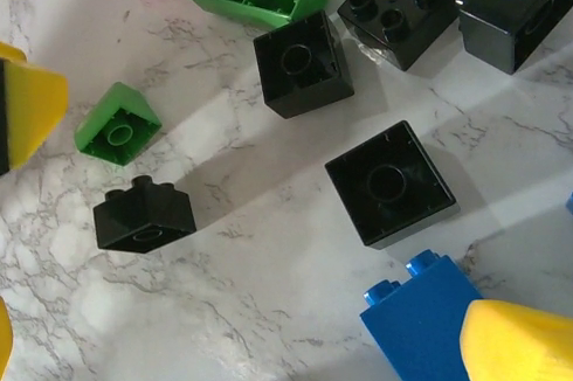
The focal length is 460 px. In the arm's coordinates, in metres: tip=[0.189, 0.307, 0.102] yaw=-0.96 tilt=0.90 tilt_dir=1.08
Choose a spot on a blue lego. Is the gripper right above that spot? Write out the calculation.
Blue lego: at (427, 328)
Going straight down, the gripper lands at: (360, 318)
Offset right in the picture ≈ 0.028 m
Offset up in the picture ≈ -0.002 m
Picture right, in the arm's axes = (cos(yaw), sin(yaw)) = (cos(-0.96), sin(-0.96)) = (0.574, -0.819)
Picture up, in the arm's axes = (-sin(yaw), cos(yaw)) = (0.819, 0.574)
Move = offset right × picture right + offset up × picture up = 0.028 × (0.574, -0.819) + (-0.002) × (0.819, 0.574) = (0.014, -0.024) m
Target = tip + move = (0.189, 0.307) + (0.014, -0.024) = (0.203, 0.283) m
Distance to move = √(0.014² + (-0.024)²) = 0.028 m
Lined up (within 0.02 m)? 0.028 ≥ 0.02, so no
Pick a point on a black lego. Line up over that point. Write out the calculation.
Black lego: at (389, 182)
Going straight down, the gripper lands at: (360, 318)
Offset right in the picture ≈ 0.020 m
Offset up in the picture ≈ 0.042 m
Picture right, in the arm's axes = (cos(yaw), sin(yaw)) = (cos(-0.96), sin(-0.96)) = (0.574, -0.819)
Picture up, in the arm's axes = (-sin(yaw), cos(yaw)) = (0.819, 0.574)
Move = offset right × picture right + offset up × picture up = 0.020 × (0.574, -0.819) + 0.042 × (0.819, 0.574) = (0.046, 0.008) m
Target = tip + move = (0.189, 0.307) + (0.046, 0.008) = (0.235, 0.315) m
Distance to move = √(0.046² + 0.008²) = 0.047 m
Already lined up (within 0.02 m)? 0.047 ≥ 0.02, so no
